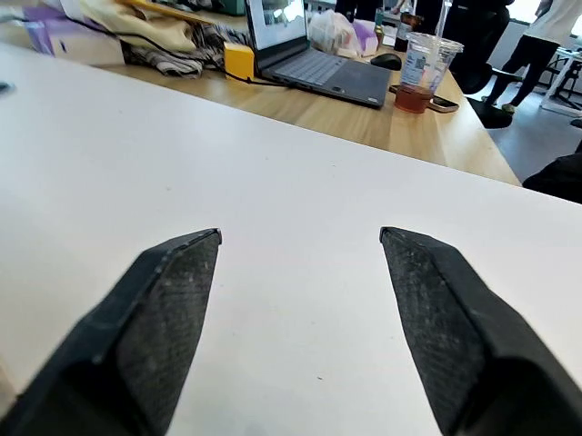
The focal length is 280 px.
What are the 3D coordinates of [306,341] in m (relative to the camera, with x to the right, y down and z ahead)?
(0.005, 0.061, 0.146)

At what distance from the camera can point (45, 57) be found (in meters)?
0.379

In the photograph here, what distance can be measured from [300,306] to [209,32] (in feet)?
1.854

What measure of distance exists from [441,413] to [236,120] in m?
0.334

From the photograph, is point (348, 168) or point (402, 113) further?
point (402, 113)

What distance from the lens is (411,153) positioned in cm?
38.9

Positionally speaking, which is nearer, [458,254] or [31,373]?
[458,254]

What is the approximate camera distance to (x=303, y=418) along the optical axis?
0.396ft

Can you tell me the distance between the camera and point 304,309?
160 millimetres

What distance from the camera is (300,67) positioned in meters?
0.580

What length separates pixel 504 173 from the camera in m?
0.384

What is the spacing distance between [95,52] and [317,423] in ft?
1.909

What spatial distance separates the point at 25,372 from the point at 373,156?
323 millimetres

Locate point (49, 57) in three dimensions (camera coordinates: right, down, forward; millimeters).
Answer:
(-351, -238, 383)

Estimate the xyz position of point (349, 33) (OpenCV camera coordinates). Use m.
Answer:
(0.150, -0.554, 0.794)

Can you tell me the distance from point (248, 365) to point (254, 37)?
57.6cm

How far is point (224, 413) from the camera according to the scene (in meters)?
0.118

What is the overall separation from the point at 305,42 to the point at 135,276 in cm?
84.4

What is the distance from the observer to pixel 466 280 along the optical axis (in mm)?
62

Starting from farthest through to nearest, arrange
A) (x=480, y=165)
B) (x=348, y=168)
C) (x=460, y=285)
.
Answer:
(x=480, y=165), (x=348, y=168), (x=460, y=285)

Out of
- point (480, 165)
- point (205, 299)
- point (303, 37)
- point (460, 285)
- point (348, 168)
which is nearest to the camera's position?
point (460, 285)

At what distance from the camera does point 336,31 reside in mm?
775

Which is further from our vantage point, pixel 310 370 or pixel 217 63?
pixel 217 63
